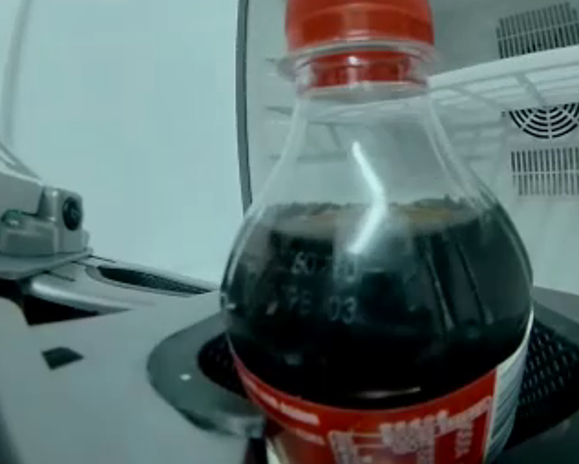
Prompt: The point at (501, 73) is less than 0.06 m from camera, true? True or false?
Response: False

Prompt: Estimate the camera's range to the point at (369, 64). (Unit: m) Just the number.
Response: 0.07

